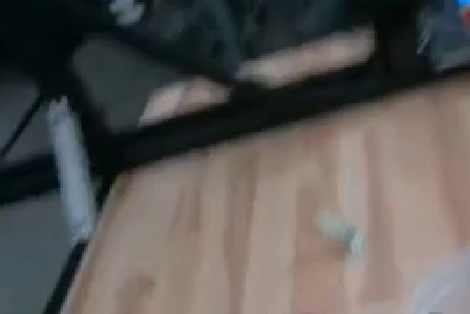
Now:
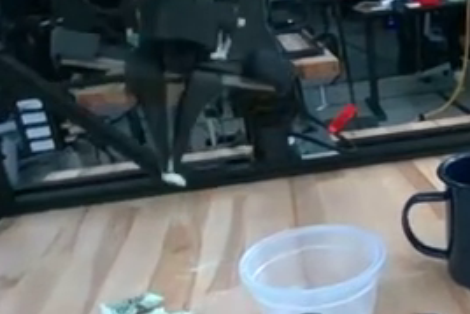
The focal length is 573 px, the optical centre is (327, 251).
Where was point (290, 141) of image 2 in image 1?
[422, 44]
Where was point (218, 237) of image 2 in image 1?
[358, 206]
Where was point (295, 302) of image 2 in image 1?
out of view
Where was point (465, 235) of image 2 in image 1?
out of view
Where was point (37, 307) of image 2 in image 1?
out of view
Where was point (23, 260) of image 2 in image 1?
[153, 246]
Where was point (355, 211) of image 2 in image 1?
out of view
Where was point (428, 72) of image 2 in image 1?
out of view
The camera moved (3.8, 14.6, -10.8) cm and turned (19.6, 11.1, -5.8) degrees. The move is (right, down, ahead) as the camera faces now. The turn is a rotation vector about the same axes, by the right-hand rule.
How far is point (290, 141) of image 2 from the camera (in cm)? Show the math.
Match in image 1: (422, 44)
Lens distortion: small
Without the rotation = (422, 44) rotated by (-19.6, -11.1, 5.8) degrees = (316, 254)
Shift in y = 254 − 141 = 113 px
Pixels from centre = 254 − 251 = 3 px
Depth = (focal length × move down − pixels from centre × move ahead) / shift = (573 × 14.6 − 3 × (-10.8)) / 113 = (8365.8 − (-32.4)) / 113 = 8398.2 / 113 = 74.3 cm
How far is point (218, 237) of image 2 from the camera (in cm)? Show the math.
Match in image 1: (358, 206)
Lens distortion: small
Without the rotation = (358, 206) rotated by (-19.6, -11.1, 5.8) degrees = (239, 404)
Shift in y = 404 − 237 = 167 px
Pixels from centre = 404 − 251 = 153 px
Depth = (focal length × move down − pixels from centre × move ahead) / shift = (573 × 14.6 − 153 × (-10.8)) / 167 = (8365.8 − (-1652.4)) / 167 = 10018.2 / 167 = 60.0 cm
